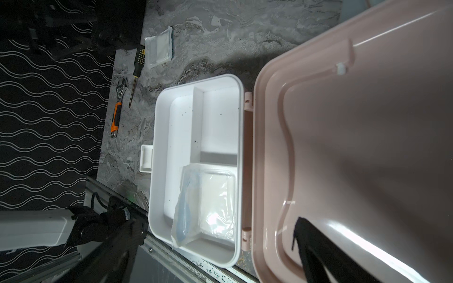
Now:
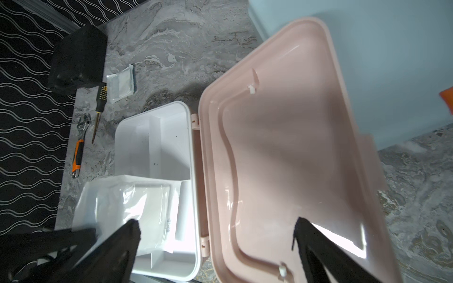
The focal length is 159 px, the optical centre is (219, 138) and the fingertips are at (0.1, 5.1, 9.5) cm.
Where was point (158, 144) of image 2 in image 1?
[200, 120]
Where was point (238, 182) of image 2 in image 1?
[295, 180]
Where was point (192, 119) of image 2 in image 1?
[246, 99]
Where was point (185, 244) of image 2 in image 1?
[224, 231]
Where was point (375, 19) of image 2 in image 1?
out of view
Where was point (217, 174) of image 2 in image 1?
[268, 166]
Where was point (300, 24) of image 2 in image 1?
out of view
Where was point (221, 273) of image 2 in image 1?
[261, 271]
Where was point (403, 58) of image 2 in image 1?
out of view
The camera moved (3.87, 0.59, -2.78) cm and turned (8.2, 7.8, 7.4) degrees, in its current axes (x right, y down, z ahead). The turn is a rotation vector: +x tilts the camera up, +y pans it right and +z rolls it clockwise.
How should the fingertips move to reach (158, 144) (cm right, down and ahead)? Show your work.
In image 1: (200, 120)
Lens distortion: small
With the camera's turn undone = (200, 120) rotated by (-8.2, -7.8, -7.4) degrees = (177, 147)
Disparity in x = 177 - 158 = 19 px
Pixels from centre = 177 - 219 = -42 px
Depth = (focal length * move right - pixels from centre * move ahead) / disparity = (159 * 3.87 - (-42) * (-2.78)) / 19 = (615.33 - 116.76) / 19 = 498.57 / 19 = 26.2 cm
Right of the camera = (x - centre x) * depth / focal length = (158 - 219) * 26.2 / 159 = -10.1 cm
Down from the camera = (y - centre y) * depth / focal length = (144 - 138) * 26.2 / 159 = 1.0 cm
Offset = (right, down, depth) - fingertips = (-10.1, 1.0, 26.2) - (0.1, 5.1, 9.5) = (-10.2, -4.1, 16.7) cm
If I closed now, would that point be between the fingertips? no
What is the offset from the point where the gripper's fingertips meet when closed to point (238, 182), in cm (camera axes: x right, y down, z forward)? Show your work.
In image 1: (295, 180)
Lens distortion: small
With the camera's turn undone = (295, 180) rotated by (-8.2, -7.8, -7.4) degrees = (279, 193)
Disparity in x = 279 - 238 = 41 px
Pixels from centre = 279 - 219 = 60 px
Depth = (focal length * move right - pixels from centre * move ahead) / disparity = (159 * 3.87 - 60 * (-2.78)) / 41 = (615.33 - (-166.8)) / 41 = 782.13 / 41 = 19.1 cm
Right of the camera ~ 2.3 cm
Down from the camera ~ 4.9 cm
Offset = (right, down, depth) - fingertips = (2.3, 4.9, 19.1) - (0.1, 5.1, 9.5) = (2.2, -0.2, 9.6) cm
If I closed now, would that point be between the fingertips? no
